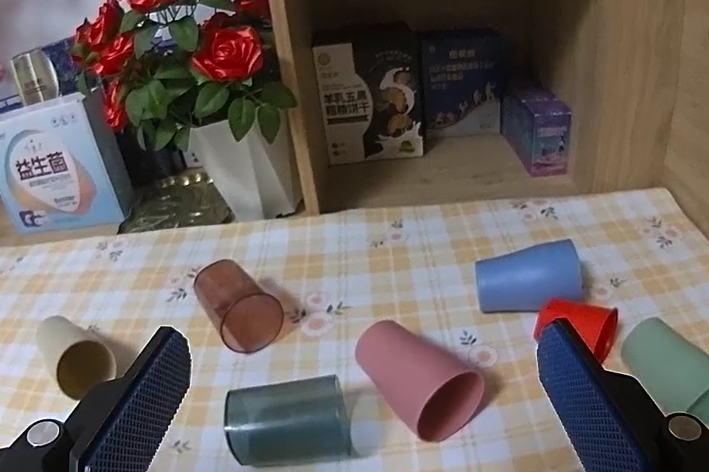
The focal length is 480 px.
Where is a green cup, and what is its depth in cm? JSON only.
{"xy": [677, 377], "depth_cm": 31.4}
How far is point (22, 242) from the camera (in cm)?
77.5
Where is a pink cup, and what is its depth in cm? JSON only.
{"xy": [420, 379], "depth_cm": 34.7}
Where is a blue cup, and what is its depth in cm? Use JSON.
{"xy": [529, 286], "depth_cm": 45.2}
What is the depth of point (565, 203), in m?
0.652
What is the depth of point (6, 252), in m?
0.694
